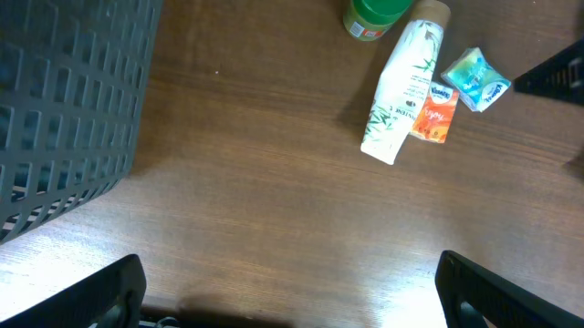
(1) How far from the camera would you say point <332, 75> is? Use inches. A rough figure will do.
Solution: 16 inches.
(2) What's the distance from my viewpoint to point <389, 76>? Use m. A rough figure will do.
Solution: The depth is 0.39 metres.
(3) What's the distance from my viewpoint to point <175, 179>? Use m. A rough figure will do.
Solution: Roughly 0.41 metres.
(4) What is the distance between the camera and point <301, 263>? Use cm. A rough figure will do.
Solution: Approximately 43 centimetres.
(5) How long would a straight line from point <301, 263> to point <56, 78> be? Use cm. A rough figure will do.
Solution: Approximately 35 centimetres.
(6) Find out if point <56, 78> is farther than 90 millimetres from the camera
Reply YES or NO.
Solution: YES
